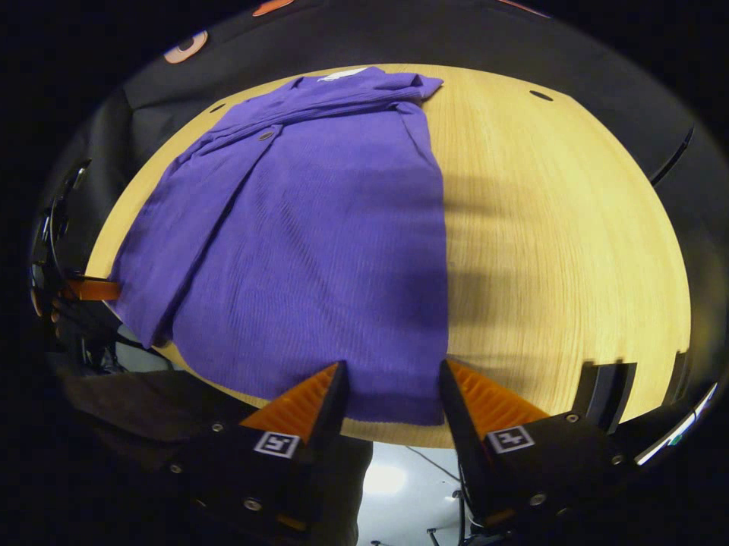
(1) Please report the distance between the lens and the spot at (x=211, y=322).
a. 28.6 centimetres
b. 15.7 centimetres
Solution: b.
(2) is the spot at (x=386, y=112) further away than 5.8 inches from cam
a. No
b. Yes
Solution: b.
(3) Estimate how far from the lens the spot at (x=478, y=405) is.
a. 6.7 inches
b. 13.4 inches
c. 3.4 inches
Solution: c.
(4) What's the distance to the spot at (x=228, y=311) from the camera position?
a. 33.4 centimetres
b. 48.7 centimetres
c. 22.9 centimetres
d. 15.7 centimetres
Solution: d.
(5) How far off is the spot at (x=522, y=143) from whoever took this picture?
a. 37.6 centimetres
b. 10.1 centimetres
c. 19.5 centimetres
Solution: c.
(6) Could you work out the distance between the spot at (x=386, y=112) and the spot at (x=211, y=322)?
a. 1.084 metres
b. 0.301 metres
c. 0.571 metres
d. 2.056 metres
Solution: b.
